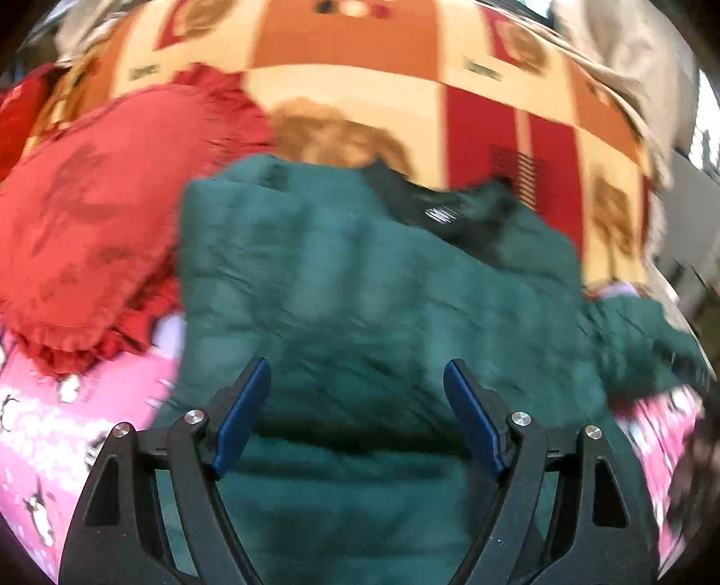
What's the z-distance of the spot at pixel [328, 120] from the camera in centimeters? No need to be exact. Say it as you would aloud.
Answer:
twenty-nine centimetres
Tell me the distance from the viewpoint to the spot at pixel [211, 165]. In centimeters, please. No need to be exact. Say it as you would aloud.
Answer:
twenty-four centimetres
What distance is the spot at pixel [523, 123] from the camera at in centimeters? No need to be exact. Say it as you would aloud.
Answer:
thirty-one centimetres
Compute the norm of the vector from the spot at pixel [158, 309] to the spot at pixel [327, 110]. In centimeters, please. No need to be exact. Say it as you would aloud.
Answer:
thirty centimetres
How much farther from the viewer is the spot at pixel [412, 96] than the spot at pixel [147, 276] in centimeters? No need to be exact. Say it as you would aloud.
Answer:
nine centimetres
